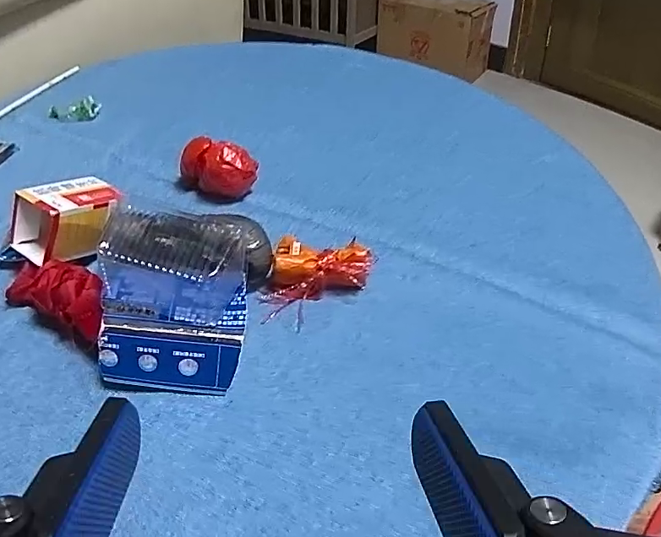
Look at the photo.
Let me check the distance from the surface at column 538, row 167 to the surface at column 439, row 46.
Close to 70.7 in.

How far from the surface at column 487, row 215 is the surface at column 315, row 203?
Around 6.1 in.

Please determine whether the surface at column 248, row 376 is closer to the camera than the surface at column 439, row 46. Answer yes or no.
yes

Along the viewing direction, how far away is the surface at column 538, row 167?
Depth: 20.6 in.

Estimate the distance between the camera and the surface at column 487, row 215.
It's 17.8 in away.

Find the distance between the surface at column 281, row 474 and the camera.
Depth: 10.4 in.

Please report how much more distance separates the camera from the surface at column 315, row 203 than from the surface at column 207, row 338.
It's 6.5 in deeper.

